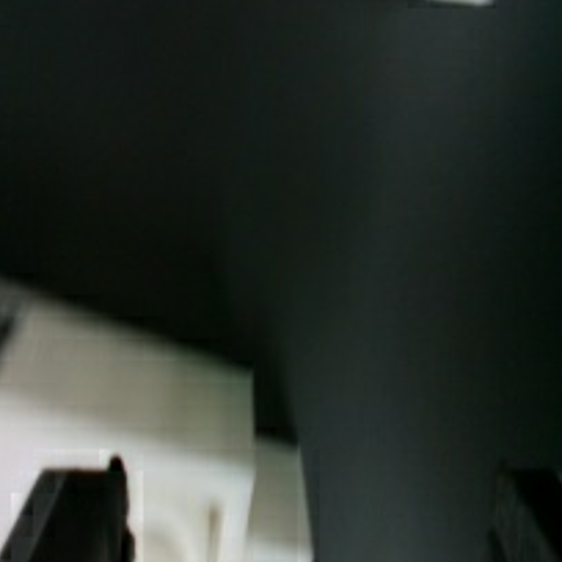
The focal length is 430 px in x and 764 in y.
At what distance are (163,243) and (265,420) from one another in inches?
2.00

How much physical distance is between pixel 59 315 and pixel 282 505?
82 millimetres

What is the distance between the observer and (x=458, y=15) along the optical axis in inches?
5.22

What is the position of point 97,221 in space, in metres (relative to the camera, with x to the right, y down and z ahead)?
(-0.057, -0.010, 0.137)

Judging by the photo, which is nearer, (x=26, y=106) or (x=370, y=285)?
(x=26, y=106)

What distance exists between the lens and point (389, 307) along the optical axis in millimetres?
152

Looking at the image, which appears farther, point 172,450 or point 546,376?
point 546,376

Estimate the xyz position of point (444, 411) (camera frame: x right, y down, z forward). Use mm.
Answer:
(61, 27, 163)

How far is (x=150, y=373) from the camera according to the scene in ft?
0.464

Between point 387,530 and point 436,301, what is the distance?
5.6 cm

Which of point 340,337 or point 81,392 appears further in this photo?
point 340,337

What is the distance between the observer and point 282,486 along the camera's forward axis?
154 millimetres

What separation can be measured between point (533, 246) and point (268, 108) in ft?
0.315

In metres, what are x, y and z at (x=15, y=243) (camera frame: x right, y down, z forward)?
(-0.083, -0.007, 0.136)

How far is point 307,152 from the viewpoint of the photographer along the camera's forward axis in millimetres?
138

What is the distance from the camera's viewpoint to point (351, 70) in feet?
0.438

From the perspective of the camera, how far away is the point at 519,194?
5.79 inches

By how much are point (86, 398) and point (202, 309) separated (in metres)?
0.038

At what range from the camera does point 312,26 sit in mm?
130

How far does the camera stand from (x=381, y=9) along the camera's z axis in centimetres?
13.0

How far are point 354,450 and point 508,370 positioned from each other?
0.059 metres
